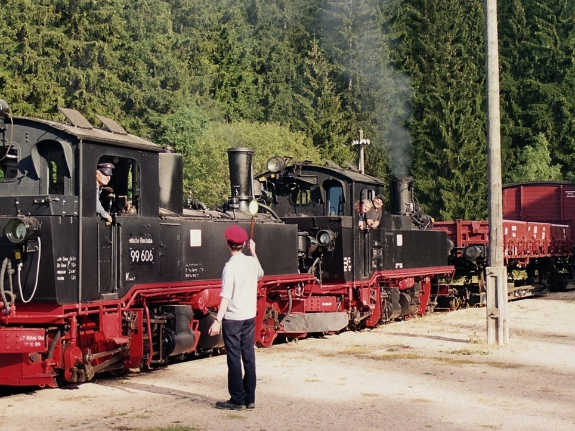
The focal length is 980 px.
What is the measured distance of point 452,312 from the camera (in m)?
24.1

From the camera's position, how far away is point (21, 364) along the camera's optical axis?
10.4 meters

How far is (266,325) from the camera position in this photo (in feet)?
51.6

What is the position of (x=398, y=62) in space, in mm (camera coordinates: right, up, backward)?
(7680, 10546, -67926)

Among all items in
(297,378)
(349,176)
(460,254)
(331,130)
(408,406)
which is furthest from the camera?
(331,130)

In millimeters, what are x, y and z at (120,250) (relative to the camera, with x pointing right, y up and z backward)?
(-1898, -394, -11184)

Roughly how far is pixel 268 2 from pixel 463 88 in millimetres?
14603

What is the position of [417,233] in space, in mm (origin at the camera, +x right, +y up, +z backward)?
(2841, -401, -21586)

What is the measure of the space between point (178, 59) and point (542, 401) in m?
46.3

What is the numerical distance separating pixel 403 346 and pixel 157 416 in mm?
7195

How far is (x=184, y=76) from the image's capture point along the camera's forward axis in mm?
53169

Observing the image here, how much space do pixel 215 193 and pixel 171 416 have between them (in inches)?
1283

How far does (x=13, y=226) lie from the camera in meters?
9.90

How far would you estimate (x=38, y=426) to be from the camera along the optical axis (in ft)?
29.2

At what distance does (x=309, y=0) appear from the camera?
69.2 m

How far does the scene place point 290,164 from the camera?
1836 cm

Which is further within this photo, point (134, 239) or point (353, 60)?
point (353, 60)

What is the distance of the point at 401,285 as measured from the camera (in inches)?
817

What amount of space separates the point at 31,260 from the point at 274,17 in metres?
58.7

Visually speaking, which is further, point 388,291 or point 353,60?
point 353,60

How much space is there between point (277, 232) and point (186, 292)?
10.3 feet

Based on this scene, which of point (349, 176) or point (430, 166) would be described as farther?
point (430, 166)

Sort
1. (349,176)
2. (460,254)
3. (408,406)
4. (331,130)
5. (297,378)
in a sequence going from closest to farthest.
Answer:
(408,406), (297,378), (349,176), (460,254), (331,130)
